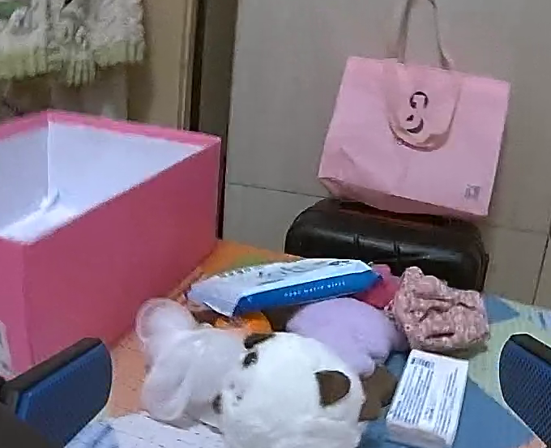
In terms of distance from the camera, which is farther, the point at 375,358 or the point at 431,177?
the point at 431,177

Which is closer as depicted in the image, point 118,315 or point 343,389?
point 343,389

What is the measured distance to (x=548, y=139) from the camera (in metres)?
1.108

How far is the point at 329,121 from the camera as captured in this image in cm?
122.7

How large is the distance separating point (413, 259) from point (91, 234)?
74.8 cm

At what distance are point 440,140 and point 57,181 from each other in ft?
2.260

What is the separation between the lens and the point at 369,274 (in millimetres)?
449

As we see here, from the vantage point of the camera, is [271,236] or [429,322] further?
[271,236]

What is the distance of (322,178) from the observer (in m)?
1.108

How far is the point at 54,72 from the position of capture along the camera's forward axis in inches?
46.80

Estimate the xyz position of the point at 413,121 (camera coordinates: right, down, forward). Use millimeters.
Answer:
(251, -185, 1072)

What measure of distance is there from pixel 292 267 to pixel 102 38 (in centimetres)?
99.7

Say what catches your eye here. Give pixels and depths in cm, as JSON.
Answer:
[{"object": "floral pink pouch", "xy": [435, 308], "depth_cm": 42.6}, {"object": "blue wipes pack", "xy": [288, 283], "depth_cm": 41.6}, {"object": "black case", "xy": [385, 235], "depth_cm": 105.9}, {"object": "filmy white bag", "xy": [174, 358], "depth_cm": 34.1}, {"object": "white plush panda", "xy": [292, 407], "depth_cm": 28.6}, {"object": "pink tote bag", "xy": [413, 138], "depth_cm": 106.9}]

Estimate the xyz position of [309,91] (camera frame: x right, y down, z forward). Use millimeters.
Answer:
(69, -270, 1219)

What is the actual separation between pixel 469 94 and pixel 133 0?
753 millimetres

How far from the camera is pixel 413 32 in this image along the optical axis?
44.20 inches

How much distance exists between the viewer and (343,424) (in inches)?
11.55

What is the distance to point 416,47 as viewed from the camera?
113.0cm
